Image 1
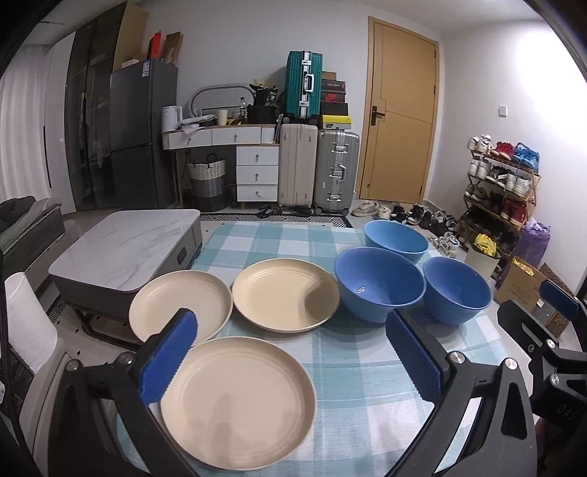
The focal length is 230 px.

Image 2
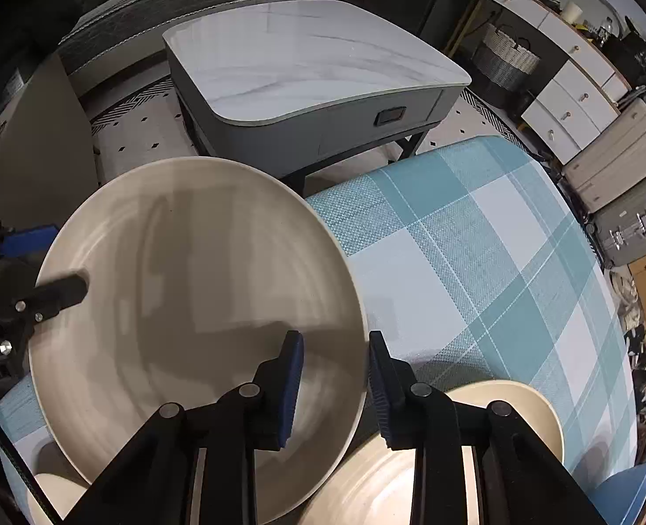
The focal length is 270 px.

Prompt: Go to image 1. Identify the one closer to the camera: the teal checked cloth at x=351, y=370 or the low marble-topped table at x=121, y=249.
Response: The teal checked cloth

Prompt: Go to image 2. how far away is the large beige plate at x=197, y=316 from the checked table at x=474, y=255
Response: 17.9 cm

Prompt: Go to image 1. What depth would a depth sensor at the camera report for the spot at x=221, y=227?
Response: 65.1 cm

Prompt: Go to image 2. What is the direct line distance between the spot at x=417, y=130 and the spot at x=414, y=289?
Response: 53.7 cm

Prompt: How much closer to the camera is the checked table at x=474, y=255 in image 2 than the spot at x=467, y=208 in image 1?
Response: 154.2 cm

